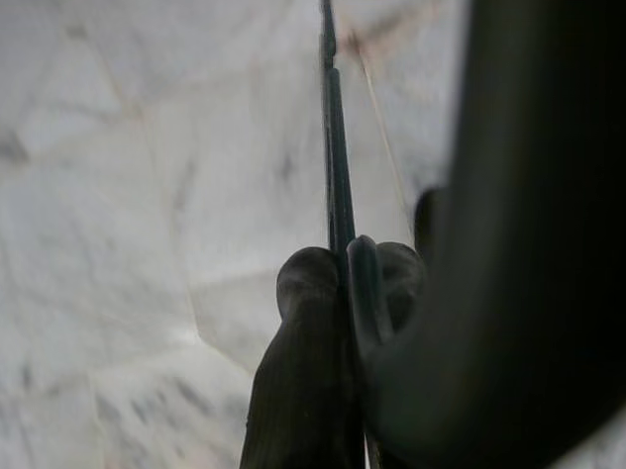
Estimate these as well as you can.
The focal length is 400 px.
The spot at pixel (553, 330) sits 3 inches from the camera.
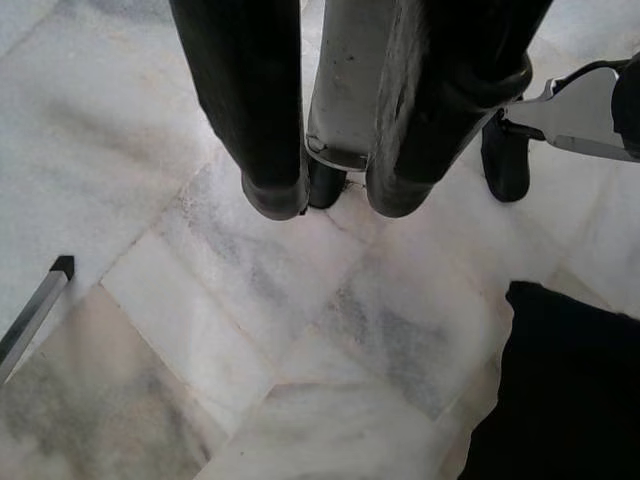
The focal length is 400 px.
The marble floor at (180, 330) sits 23 inches from the camera.
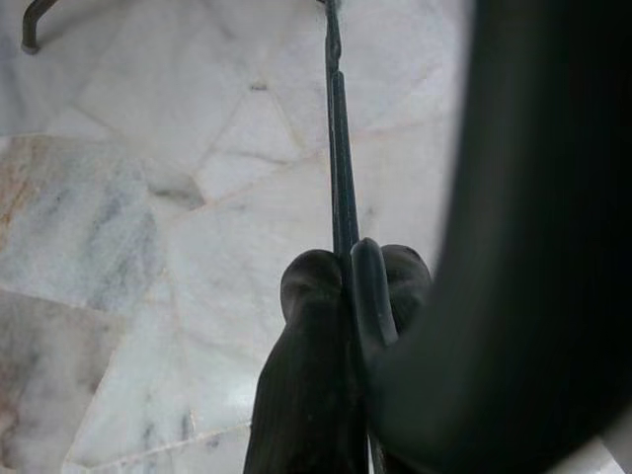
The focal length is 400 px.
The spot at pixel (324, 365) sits 3 inches from the camera.
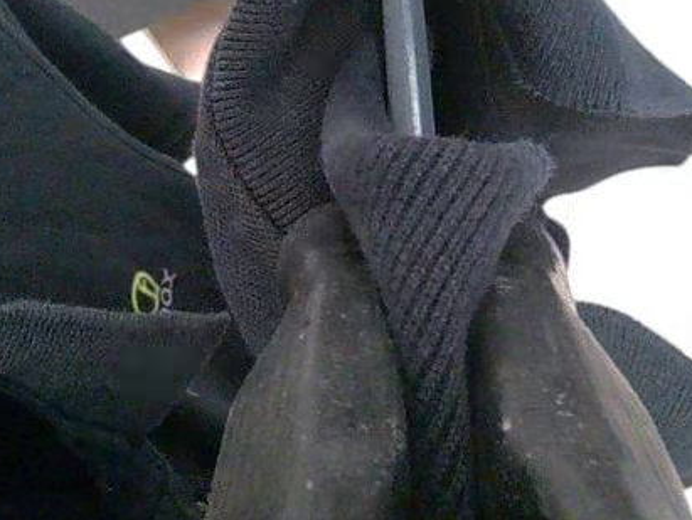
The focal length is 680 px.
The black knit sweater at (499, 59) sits 4 inches from the camera.
